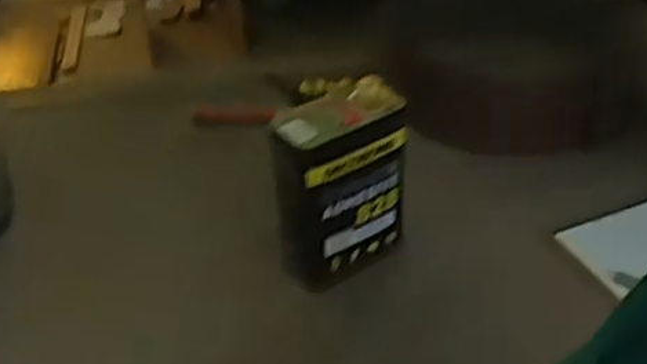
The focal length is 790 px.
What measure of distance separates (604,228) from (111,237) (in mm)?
688

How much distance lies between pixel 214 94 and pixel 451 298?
637mm

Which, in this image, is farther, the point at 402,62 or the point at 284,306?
the point at 402,62

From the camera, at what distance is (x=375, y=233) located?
109.7 cm

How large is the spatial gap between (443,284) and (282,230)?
24.2 cm

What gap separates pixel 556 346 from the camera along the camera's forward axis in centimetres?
104.8

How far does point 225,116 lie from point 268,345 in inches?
22.80

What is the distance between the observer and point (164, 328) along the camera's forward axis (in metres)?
0.998

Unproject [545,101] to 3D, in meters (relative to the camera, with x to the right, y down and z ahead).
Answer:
(0.402, -0.145, 1.426)

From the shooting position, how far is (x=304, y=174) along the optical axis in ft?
3.216

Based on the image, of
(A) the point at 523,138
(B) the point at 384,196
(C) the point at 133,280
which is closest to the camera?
(C) the point at 133,280

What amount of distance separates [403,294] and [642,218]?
0.373m

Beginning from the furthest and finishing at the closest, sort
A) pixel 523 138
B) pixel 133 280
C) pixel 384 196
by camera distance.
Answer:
pixel 523 138 → pixel 384 196 → pixel 133 280

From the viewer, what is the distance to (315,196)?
1010 millimetres

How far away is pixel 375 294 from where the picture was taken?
1.071 meters

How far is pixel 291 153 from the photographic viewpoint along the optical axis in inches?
37.77

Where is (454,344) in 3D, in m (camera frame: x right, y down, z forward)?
(0.173, 0.214, 1.044)

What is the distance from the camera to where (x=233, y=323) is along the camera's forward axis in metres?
1.005

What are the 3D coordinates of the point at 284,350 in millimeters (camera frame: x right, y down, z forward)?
(-49, 217, 1020)

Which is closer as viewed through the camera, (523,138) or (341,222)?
(341,222)

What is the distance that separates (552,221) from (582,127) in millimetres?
333

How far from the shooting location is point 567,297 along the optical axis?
109.1cm

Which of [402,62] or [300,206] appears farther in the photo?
[402,62]
